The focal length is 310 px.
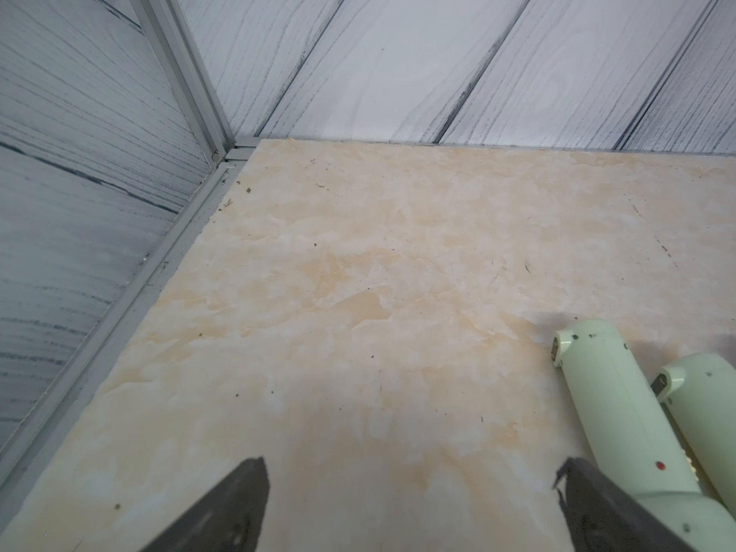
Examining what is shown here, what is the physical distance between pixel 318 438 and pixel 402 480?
50 millimetres

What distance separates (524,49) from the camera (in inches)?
12.08

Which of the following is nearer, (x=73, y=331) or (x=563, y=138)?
(x=73, y=331)

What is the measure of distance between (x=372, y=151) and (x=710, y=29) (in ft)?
1.144

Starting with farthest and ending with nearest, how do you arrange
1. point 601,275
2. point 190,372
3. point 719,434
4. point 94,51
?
point 94,51 > point 601,275 > point 190,372 > point 719,434

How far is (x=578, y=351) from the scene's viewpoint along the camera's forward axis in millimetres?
162

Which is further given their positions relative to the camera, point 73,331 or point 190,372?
point 73,331

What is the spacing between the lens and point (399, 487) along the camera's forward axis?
0.489 feet

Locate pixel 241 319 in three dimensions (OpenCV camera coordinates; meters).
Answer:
(-0.086, 0.029, 0.227)

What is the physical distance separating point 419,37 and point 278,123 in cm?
17.9

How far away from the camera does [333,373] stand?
0.633 feet

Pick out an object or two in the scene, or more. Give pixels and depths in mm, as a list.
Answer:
- green flashlight (621, 430): 126 mm

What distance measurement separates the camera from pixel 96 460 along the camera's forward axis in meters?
0.176

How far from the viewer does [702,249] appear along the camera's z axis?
0.233m

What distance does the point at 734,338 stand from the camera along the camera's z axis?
18.0 centimetres

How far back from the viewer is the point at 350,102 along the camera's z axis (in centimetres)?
36.0

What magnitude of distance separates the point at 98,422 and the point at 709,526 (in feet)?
0.965

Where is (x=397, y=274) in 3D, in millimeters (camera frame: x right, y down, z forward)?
(25, 0, 241)
